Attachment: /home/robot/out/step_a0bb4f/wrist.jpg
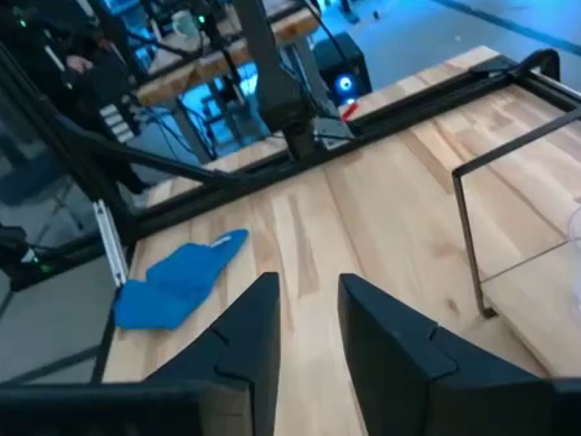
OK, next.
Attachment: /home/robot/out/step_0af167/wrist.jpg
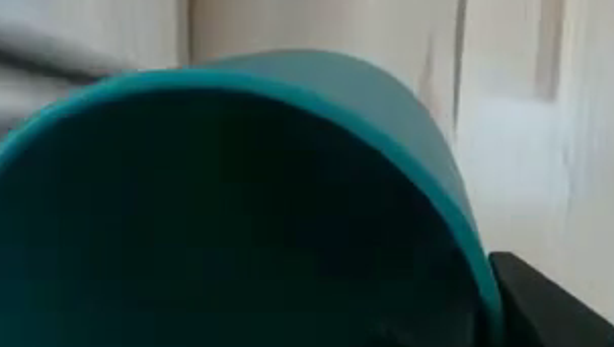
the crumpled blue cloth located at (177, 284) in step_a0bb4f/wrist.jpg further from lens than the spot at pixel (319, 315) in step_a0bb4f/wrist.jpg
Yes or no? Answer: Yes.
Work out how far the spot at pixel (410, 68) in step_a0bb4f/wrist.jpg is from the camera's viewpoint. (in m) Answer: 2.901 meters.
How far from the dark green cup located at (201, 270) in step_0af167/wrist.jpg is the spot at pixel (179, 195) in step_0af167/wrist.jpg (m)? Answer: 0.016 meters.
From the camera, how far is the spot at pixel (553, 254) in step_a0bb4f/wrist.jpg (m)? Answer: 0.395 meters.
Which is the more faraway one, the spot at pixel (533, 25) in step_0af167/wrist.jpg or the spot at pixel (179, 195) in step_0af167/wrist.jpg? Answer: The spot at pixel (533, 25) in step_0af167/wrist.jpg.
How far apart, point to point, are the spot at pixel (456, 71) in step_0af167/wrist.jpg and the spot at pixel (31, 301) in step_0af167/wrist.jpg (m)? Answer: 0.214 meters.
